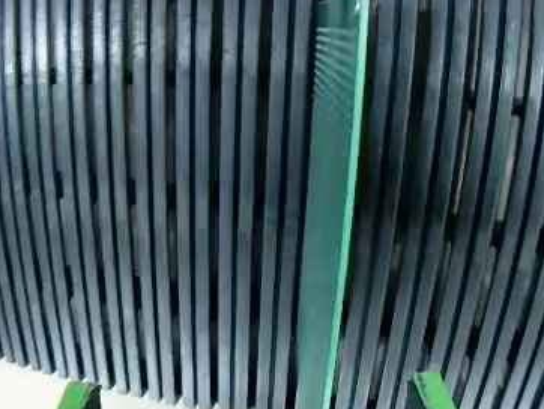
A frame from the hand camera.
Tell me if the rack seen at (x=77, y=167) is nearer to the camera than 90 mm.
no

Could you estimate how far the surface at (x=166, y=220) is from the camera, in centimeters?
I'd estimate 19.3 cm.

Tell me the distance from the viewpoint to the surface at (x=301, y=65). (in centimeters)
The camera is 16.6 cm from the surface at (x=301, y=65).

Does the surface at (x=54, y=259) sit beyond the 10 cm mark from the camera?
yes

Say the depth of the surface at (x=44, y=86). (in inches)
Roughly 7.3 in.

